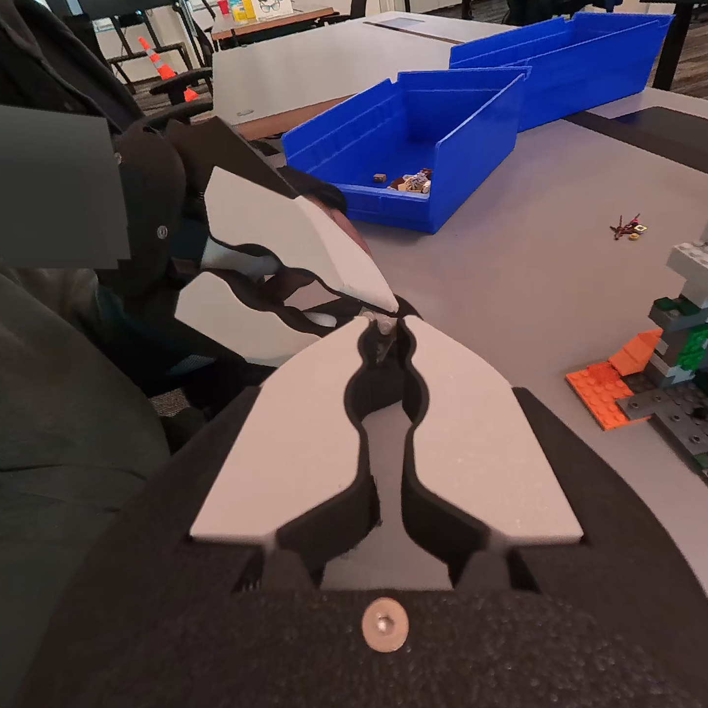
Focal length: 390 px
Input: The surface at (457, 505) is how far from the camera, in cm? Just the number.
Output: 6.7
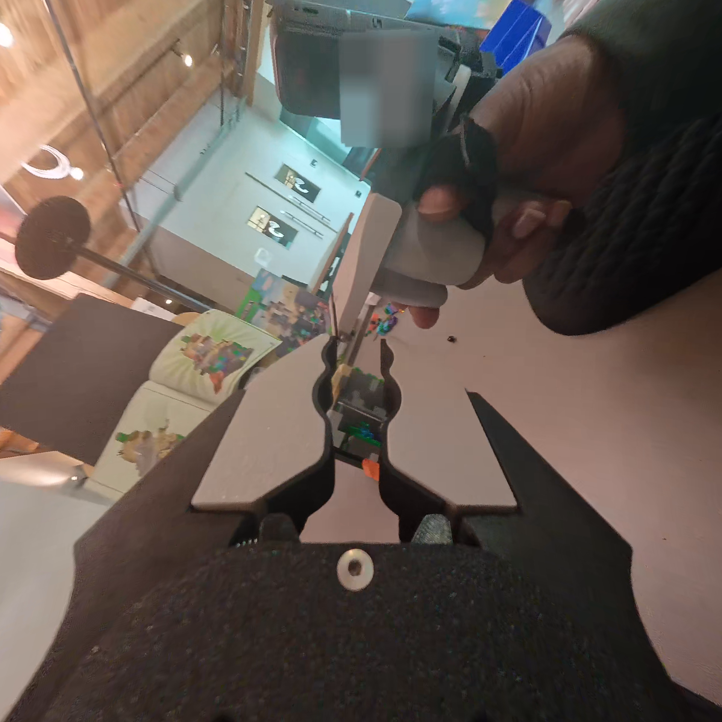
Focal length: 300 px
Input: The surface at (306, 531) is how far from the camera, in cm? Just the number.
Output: 47.3
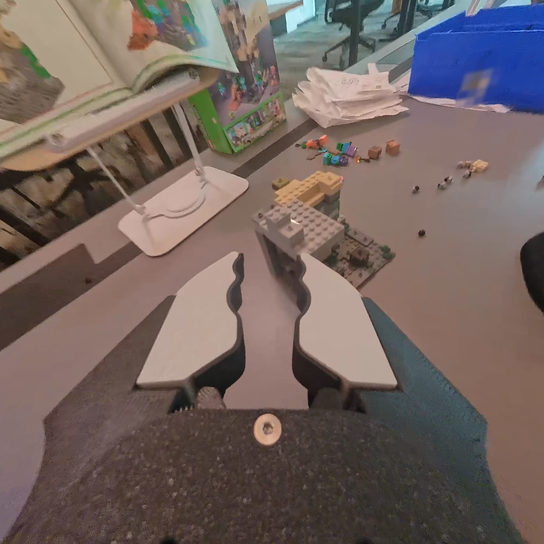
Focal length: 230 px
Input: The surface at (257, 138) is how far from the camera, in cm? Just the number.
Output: 53.9
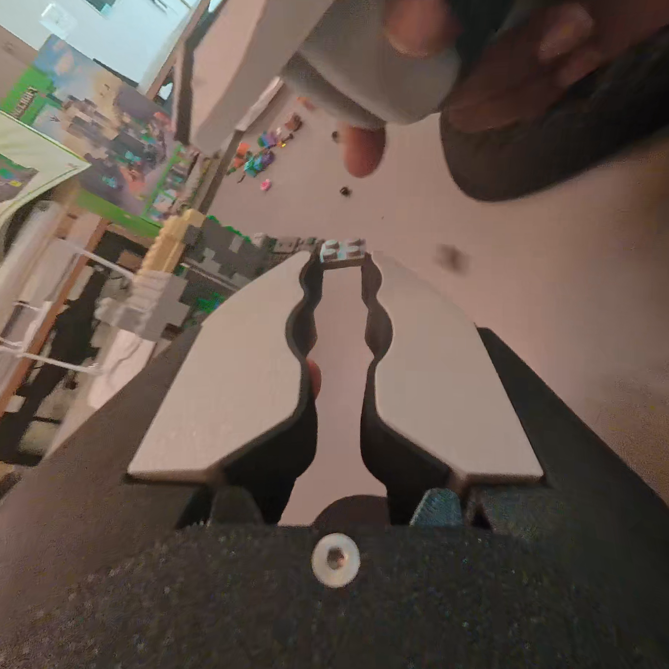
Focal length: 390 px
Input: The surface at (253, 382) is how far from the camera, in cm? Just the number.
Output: 8.0
